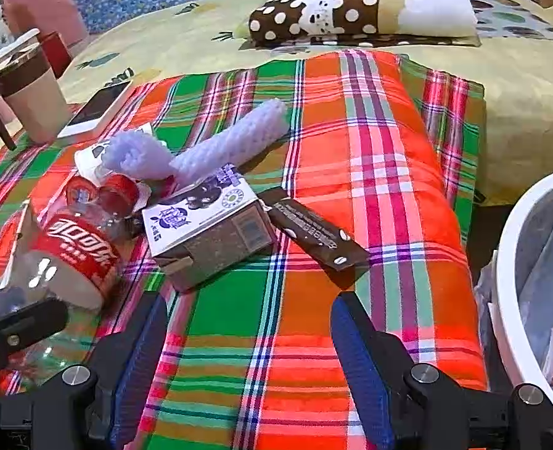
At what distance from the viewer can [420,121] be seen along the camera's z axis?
34.0cm

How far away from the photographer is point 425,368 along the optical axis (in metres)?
0.08

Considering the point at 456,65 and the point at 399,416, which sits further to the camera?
the point at 456,65

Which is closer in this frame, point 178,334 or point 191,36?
point 178,334

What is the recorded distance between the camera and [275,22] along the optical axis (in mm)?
711

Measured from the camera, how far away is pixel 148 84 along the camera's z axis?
1.646ft

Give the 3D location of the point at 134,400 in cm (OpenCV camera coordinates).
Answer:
(-3.2, 4.1, 7.7)

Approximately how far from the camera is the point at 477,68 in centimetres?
53.2

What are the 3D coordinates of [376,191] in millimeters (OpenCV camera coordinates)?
(69, -23, 253)

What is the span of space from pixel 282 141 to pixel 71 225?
0.619ft

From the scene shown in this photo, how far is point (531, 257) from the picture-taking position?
0.26 meters

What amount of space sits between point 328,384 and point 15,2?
189.5 cm

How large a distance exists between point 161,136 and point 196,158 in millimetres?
120

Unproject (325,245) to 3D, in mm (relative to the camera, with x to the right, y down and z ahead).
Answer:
(29, 12, 223)

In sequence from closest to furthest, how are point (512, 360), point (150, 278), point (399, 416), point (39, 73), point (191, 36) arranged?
point (399, 416)
point (512, 360)
point (150, 278)
point (39, 73)
point (191, 36)

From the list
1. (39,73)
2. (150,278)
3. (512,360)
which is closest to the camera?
(512,360)

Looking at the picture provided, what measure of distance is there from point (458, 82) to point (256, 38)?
0.46m

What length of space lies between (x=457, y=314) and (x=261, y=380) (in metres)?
0.11

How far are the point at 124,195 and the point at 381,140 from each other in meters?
0.20

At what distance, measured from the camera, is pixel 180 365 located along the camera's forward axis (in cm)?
19.5

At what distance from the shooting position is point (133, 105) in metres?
0.45

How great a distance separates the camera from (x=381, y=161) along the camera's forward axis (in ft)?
0.89

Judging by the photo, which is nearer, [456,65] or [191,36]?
[456,65]
